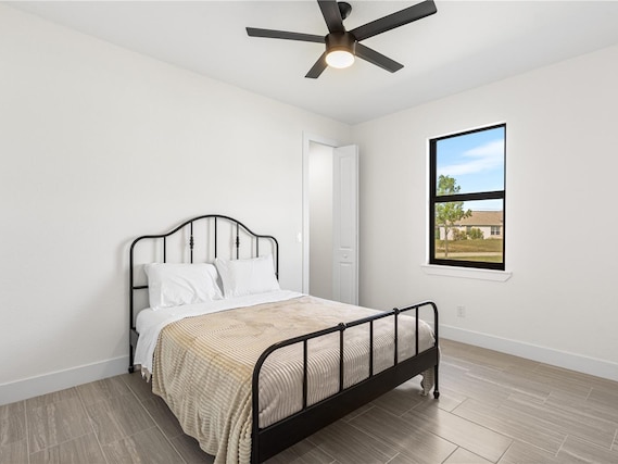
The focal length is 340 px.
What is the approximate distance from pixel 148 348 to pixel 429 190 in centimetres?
332

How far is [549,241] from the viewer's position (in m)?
3.08

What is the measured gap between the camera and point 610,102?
8.94 ft

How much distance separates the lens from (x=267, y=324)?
7.79 feet

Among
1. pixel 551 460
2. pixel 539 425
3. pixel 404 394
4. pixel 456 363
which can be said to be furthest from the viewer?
pixel 456 363

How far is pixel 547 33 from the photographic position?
2.55 metres

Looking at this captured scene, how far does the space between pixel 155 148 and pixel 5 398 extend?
2.14 metres

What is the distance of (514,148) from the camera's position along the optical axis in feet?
10.9

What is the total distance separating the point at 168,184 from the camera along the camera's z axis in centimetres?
323

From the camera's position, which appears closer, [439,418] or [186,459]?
[186,459]

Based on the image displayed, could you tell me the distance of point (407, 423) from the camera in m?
2.14

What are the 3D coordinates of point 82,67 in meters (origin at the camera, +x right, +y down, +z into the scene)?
(-1.77, -1.28, 2.77)

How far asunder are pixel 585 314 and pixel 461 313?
3.69 feet

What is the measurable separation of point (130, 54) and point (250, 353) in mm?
2750

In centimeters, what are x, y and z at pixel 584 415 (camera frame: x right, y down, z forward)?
(182, 121, 219)

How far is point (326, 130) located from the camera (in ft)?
15.2

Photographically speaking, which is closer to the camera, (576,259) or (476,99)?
(576,259)

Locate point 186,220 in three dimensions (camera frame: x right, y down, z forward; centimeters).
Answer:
(-117, -11, 335)

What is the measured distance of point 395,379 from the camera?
2196 millimetres

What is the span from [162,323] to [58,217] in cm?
114

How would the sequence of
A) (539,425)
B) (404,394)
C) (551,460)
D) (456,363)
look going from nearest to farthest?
(551,460)
(539,425)
(404,394)
(456,363)

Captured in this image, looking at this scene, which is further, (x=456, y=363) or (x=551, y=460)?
(x=456, y=363)

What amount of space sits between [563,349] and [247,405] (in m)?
2.97
